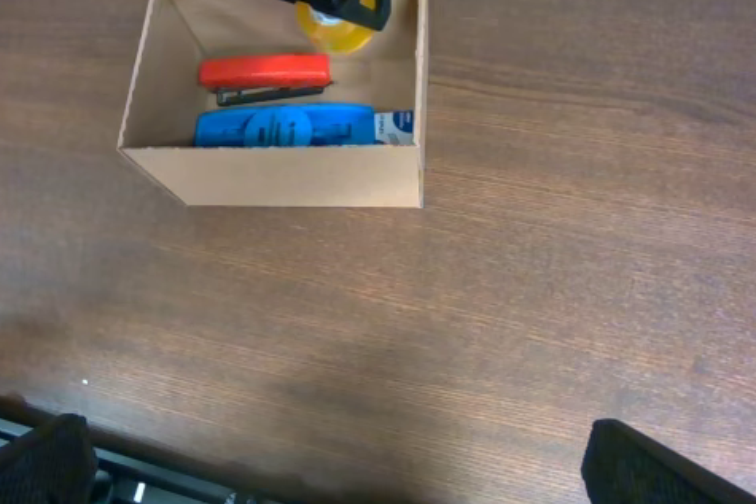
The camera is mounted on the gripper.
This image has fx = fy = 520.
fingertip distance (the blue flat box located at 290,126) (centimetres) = 33.0
